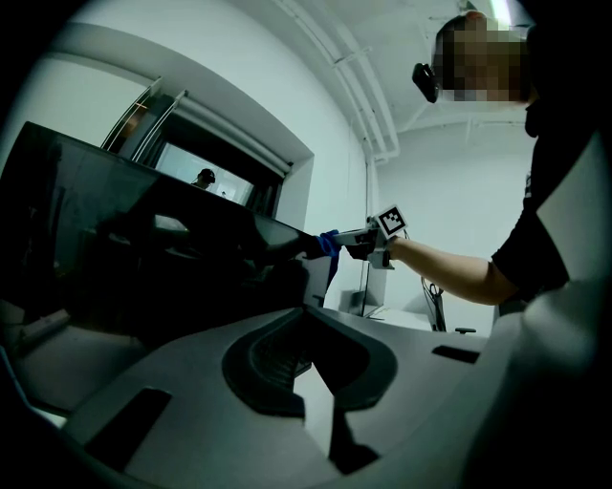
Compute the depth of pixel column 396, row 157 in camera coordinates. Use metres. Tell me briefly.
Somewhere near 1.78 m.

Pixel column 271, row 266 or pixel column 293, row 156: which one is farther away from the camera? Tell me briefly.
My answer is pixel column 293, row 156.

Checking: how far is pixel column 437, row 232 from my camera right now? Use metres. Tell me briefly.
Looks like 1.34 m.

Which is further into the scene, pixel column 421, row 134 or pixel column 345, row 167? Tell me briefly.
That's pixel column 421, row 134.

